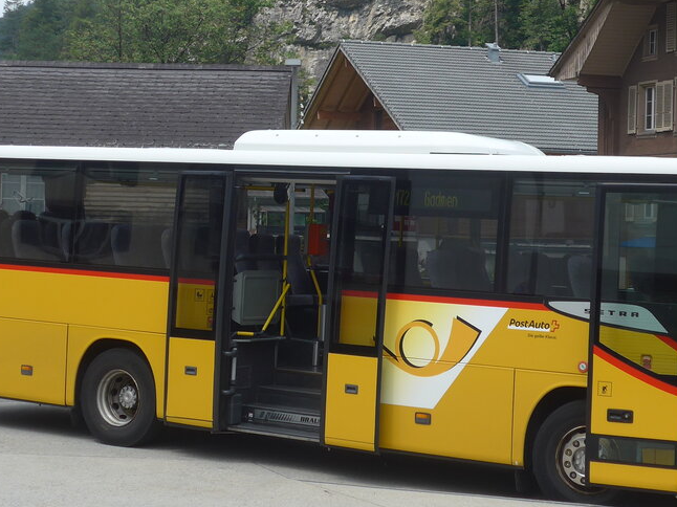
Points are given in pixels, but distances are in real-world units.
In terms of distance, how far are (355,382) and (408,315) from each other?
78 cm

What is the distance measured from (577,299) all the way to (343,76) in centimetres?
4051

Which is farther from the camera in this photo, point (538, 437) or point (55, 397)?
point (55, 397)

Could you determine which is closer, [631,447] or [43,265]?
[631,447]

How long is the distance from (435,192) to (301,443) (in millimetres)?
3964

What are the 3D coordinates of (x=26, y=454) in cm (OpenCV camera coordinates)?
(-295, 190, 1239)

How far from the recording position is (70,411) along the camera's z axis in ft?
50.3

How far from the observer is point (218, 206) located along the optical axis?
1250 centimetres

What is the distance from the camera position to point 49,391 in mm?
13758

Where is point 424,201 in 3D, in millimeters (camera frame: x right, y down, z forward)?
(773, -463, 11324)

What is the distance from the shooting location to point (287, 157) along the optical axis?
40.0ft

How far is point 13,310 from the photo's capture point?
45.9 ft

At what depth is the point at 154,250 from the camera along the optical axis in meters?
12.9

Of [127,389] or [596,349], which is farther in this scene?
[127,389]

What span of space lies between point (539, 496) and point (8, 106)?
31617 mm

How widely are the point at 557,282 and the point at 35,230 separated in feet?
20.0

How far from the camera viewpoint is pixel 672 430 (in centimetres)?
986

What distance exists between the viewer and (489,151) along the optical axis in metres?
11.4

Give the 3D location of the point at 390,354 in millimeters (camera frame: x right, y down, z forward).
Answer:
(464, 898, 11334)

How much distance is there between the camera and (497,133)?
46552 millimetres

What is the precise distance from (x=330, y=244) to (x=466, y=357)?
171cm
